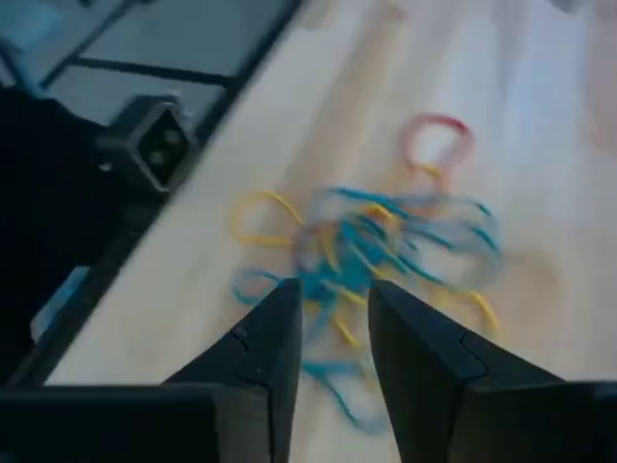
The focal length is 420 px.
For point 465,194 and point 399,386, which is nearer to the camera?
point 399,386

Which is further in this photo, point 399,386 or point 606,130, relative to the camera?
point 606,130

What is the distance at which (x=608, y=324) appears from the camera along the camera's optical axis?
0.634ft

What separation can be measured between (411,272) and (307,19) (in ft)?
0.864

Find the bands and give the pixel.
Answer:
(369, 263)

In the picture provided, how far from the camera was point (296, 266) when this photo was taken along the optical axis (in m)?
0.231

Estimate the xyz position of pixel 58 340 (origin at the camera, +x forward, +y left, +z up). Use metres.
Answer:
(0.224, 0.135, -0.059)

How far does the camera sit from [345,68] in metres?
0.324

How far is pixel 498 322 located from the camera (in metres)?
0.200

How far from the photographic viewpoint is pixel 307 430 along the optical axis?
0.184 metres

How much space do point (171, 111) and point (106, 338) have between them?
13.6 centimetres

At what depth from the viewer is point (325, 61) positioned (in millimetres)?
333

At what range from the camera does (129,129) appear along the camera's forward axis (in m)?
0.234

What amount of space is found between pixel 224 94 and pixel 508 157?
209mm

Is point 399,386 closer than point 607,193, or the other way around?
point 399,386

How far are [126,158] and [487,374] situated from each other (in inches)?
8.77

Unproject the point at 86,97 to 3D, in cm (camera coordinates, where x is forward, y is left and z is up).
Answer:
(179.3, 96.3, 58.3)

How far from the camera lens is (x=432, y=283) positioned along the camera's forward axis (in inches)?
8.47
